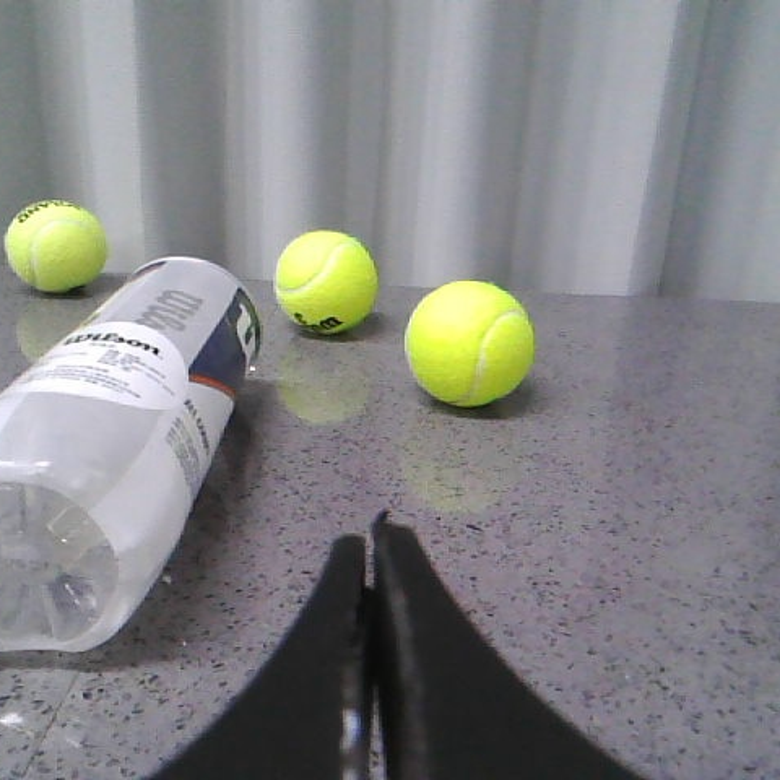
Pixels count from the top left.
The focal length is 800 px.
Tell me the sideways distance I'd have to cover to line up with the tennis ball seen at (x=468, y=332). Right: 0.049 m.
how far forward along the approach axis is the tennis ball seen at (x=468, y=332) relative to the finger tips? Approx. 0.280 m.
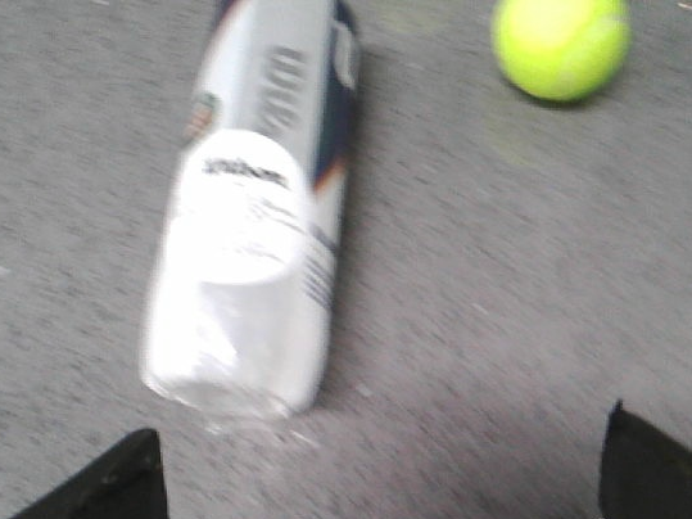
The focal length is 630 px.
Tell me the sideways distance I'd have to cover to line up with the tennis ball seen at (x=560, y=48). Right: 0.090 m.
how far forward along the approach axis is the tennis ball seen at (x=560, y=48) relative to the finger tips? Approx. 0.248 m.
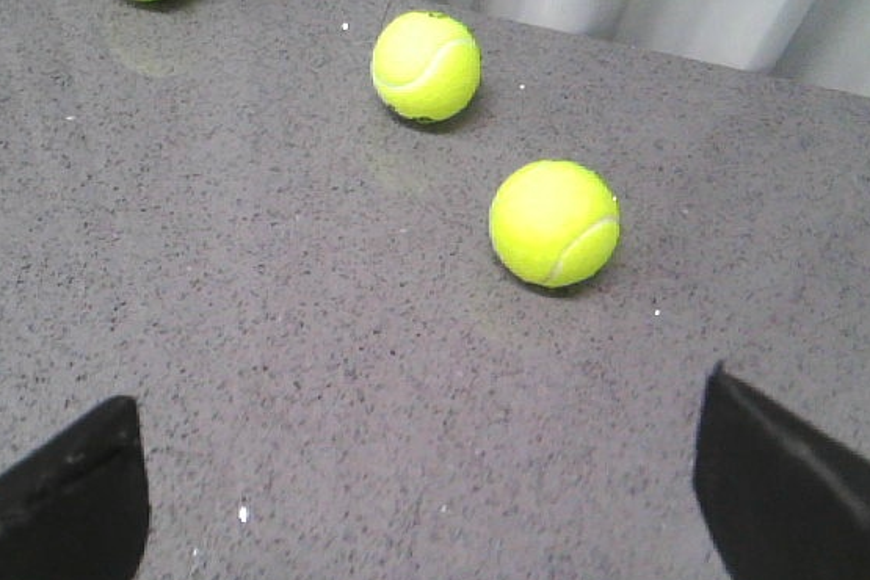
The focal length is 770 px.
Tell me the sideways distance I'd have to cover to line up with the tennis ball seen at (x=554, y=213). Right: 0.068 m.
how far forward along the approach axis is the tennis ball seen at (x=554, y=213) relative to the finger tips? Approx. 0.264 m.
